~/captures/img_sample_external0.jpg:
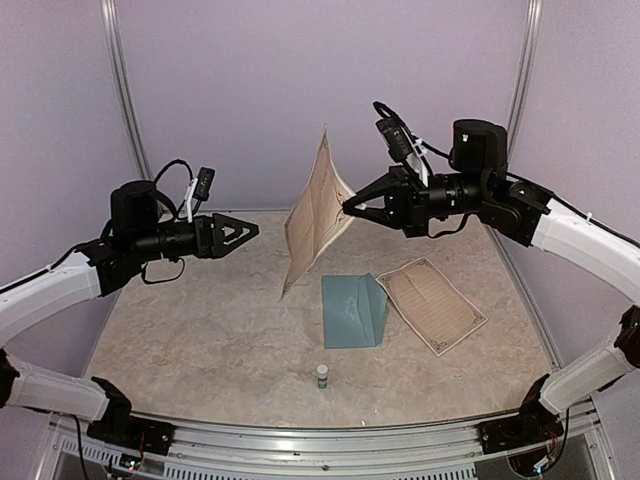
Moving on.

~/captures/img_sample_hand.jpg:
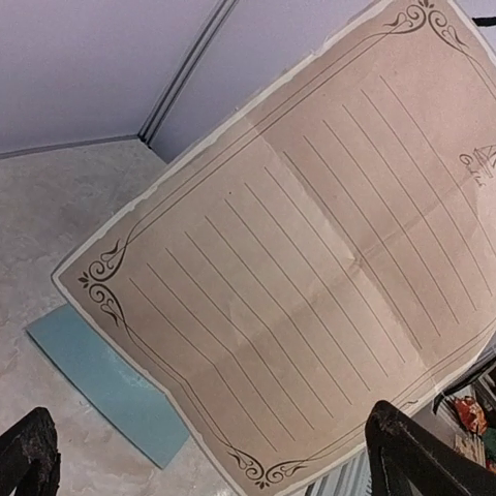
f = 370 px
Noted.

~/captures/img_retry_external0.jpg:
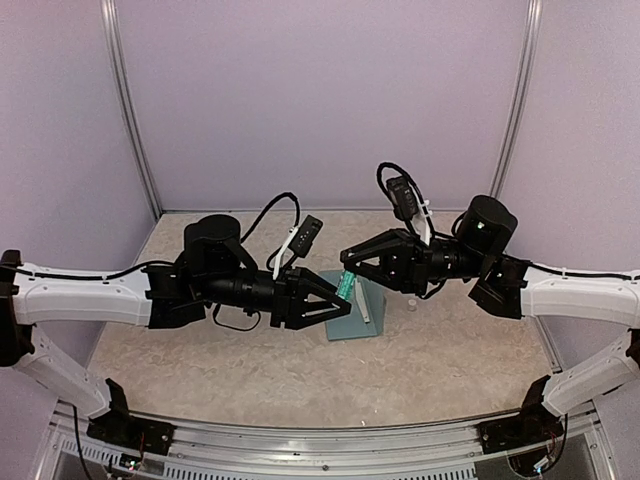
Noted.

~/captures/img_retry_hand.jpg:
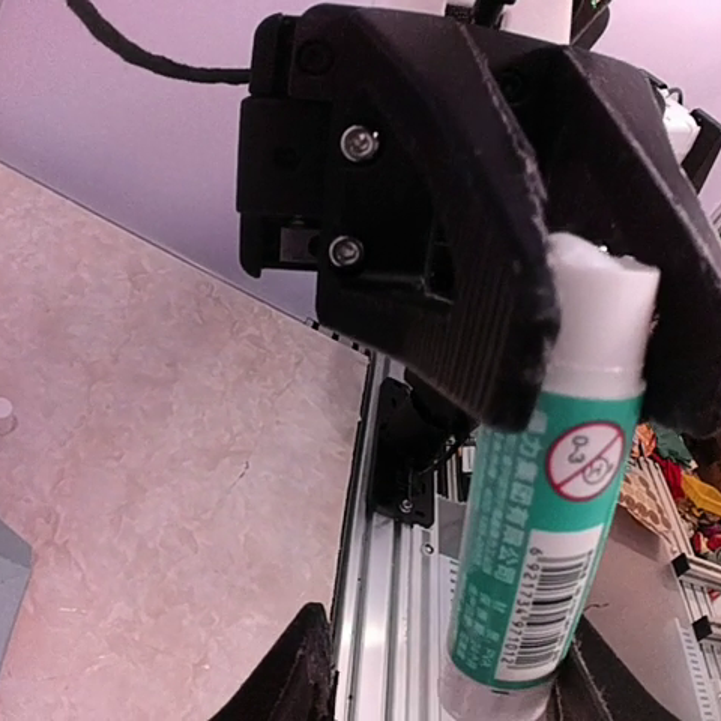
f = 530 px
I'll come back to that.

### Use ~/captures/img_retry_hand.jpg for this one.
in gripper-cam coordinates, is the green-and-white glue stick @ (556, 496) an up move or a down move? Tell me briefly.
Shift up.

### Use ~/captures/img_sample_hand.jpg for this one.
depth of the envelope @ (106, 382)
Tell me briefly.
387 millimetres from the camera.

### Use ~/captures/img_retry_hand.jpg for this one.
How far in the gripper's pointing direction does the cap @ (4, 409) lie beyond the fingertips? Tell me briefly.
193 millimetres or so.

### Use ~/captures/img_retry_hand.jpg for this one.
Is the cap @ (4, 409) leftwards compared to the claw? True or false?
True.

